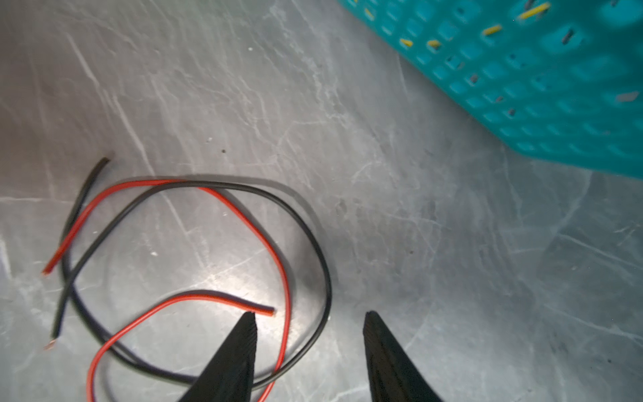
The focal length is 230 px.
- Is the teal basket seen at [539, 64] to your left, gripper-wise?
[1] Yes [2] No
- 2
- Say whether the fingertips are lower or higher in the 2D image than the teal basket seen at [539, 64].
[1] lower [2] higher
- 1
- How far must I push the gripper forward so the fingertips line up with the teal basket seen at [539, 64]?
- 1.5 centimeters
